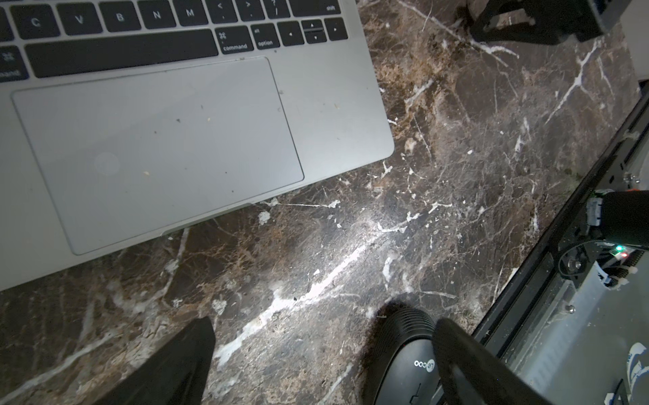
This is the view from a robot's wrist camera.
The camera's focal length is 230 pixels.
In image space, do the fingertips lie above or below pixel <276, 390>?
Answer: above
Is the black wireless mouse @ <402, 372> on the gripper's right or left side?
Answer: right
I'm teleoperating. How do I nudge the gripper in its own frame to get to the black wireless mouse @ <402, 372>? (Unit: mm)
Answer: right by 61 mm; down by 98 mm; forward by 37 mm
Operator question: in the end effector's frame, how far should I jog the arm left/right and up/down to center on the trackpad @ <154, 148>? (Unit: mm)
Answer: left by 100 mm; up by 54 mm
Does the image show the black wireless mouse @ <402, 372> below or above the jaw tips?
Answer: below
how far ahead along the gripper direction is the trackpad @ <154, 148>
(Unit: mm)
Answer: 73 mm
